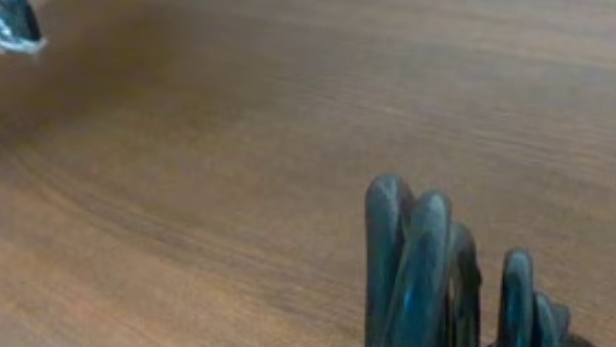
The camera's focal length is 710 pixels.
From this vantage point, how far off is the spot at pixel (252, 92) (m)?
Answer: 0.685 meters
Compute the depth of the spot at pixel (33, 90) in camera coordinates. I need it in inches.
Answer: 33.9 inches
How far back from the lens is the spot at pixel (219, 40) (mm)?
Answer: 772 millimeters
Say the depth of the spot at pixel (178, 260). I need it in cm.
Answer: 56.6 centimeters
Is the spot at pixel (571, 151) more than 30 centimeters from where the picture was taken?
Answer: Yep
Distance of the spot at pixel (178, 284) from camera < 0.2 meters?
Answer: Nope
